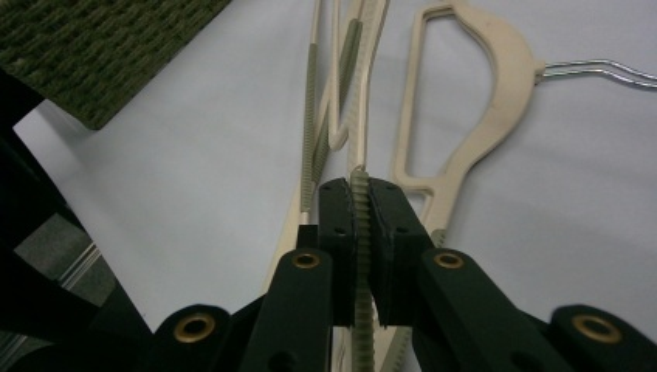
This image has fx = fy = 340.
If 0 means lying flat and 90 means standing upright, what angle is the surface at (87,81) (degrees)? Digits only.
87
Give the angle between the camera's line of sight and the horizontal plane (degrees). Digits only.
52
